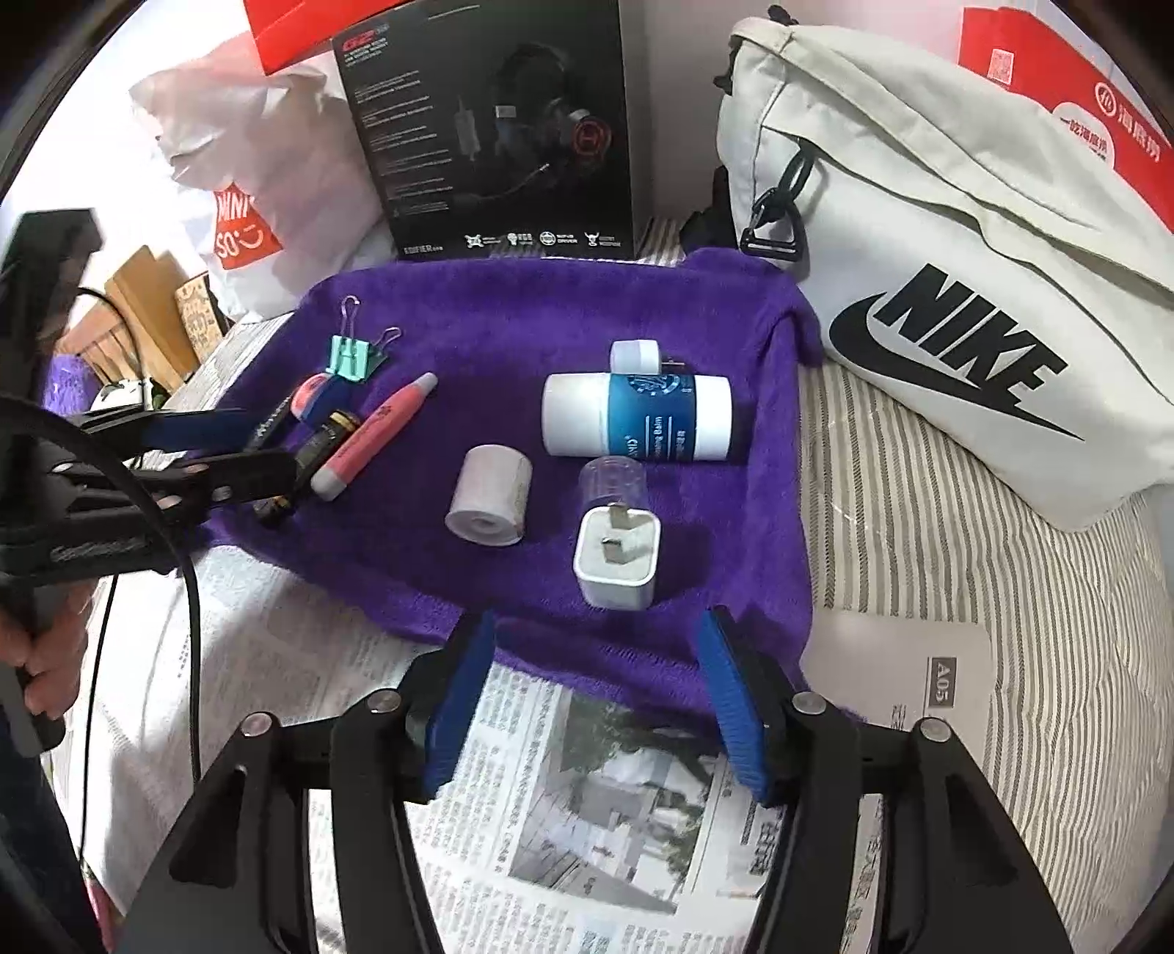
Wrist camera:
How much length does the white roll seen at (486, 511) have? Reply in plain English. Maybe 4.0 cm.
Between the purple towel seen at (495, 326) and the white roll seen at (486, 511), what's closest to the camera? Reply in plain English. The white roll, I think.
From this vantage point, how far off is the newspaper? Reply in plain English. It's about 12.5 cm away.
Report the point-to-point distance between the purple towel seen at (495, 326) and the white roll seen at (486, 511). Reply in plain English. It comes to 15.0 cm.
